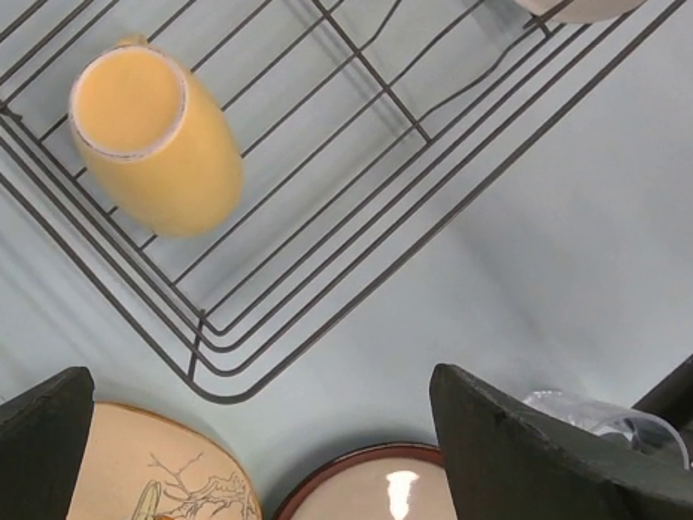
Operator: Which image direction, left or right, takes a centred tool toward the pale yellow mug?
Robot: left
Operator: If the camera rolled a half turn around its lens axis, which side of the image would the pale yellow mug be on, left or right?
Robot: right
